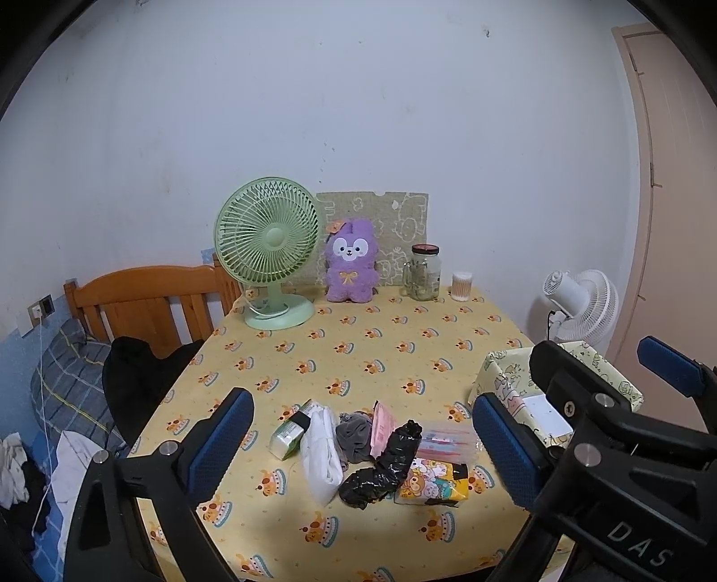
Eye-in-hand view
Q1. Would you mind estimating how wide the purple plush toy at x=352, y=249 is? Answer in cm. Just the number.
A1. 12

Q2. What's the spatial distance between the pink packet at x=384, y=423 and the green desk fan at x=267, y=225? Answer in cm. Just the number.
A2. 39

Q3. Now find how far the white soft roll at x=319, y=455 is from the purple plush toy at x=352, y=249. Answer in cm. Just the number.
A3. 55

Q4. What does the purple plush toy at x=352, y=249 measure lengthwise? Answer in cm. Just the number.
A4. 22

